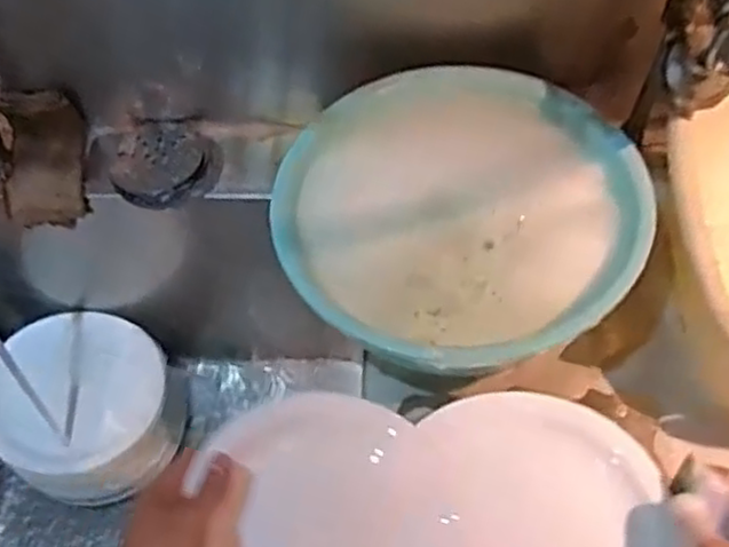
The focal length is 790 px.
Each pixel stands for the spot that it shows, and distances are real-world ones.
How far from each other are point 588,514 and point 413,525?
14.0cm

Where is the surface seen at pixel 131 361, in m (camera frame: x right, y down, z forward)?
(-0.306, 0.115, 1.022)

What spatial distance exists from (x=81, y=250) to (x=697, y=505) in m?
0.809

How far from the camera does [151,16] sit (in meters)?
0.904

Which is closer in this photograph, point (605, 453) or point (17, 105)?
point (605, 453)

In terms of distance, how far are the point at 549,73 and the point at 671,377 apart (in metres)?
0.358

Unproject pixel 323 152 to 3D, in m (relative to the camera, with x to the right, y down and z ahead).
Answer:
(-0.039, -0.110, 0.757)

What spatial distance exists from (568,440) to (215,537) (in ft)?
0.924

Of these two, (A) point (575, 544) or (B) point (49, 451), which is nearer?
(A) point (575, 544)

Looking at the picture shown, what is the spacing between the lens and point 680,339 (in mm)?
731

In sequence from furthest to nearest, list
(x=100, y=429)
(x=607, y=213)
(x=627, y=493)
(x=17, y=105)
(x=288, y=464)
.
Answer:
(x=100, y=429) > (x=17, y=105) > (x=607, y=213) > (x=627, y=493) > (x=288, y=464)

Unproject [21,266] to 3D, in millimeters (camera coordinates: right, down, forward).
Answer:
(-454, -9, 1038)

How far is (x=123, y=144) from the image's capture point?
0.897m

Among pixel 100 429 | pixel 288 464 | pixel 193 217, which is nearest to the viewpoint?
pixel 288 464

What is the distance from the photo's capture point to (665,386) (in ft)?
2.330

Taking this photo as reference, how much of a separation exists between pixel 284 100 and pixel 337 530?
1.885 feet

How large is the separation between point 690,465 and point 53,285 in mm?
816

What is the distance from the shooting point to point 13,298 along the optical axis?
1056 millimetres

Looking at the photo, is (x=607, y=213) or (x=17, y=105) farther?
(x=17, y=105)

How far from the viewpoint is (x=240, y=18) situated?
2.945 feet

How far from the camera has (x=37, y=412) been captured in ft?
3.199

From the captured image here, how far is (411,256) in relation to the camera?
72.6cm

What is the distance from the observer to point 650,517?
0.584 m
